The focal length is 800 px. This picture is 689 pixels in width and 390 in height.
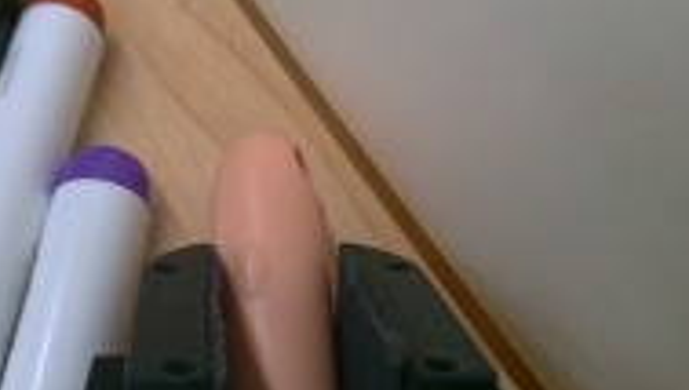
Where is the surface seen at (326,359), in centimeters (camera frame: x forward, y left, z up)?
(9.2, 0.2, -1.9)

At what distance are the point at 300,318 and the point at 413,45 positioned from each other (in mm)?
41

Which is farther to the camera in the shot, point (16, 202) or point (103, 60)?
point (103, 60)

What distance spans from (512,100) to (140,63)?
8.0cm

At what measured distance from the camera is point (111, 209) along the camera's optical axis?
11.3 centimetres

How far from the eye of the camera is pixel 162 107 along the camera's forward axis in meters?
0.14

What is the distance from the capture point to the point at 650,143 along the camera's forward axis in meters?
0.08

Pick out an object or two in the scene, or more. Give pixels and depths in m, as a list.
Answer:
- peach cap [264,191]: 0.104 m

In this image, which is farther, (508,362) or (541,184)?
(508,362)

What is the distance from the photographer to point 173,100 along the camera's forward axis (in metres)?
0.14

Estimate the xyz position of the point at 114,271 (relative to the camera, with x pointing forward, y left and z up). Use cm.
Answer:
(10.9, 3.3, -1.1)

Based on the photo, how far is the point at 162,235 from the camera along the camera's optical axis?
0.12 metres

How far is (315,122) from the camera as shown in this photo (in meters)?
0.15

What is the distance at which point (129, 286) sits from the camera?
0.364 feet

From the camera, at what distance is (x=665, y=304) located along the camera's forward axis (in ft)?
0.29

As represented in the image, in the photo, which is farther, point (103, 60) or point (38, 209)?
point (103, 60)

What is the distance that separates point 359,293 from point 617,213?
0.092 ft

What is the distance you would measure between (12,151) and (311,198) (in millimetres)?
48
